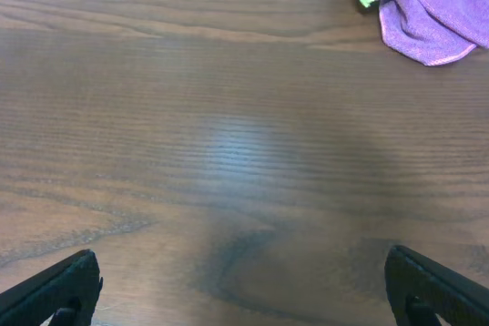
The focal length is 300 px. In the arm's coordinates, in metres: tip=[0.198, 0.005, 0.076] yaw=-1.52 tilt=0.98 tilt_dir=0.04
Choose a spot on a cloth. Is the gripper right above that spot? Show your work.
Cloth: at (433, 28)
Going straight down, the gripper lands at: (231, 302)
Error right in the image ≈ 0.178 m
Error up in the image ≈ 0.222 m
Image right, in the arm's axes = (cos(yaw), sin(yaw)) = (cos(-1.52), sin(-1.52)) = (0.051, -0.999)
Image up, in the arm's axes = (-sin(yaw), cos(yaw)) = (0.999, 0.051)
Move = error right × image right + error up × image up = 0.178 × (0.051, -0.999) + 0.222 × (0.999, 0.051) = (0.231, -0.166) m
New position = tip + move = (0.198, 0.005) + (0.231, -0.166) = (0.429, -0.161) m
Distance to move = √(0.231² + (-0.166)²) = 0.284 m
Lined up (within 0.02 m)? 0.284 ≥ 0.02, so no
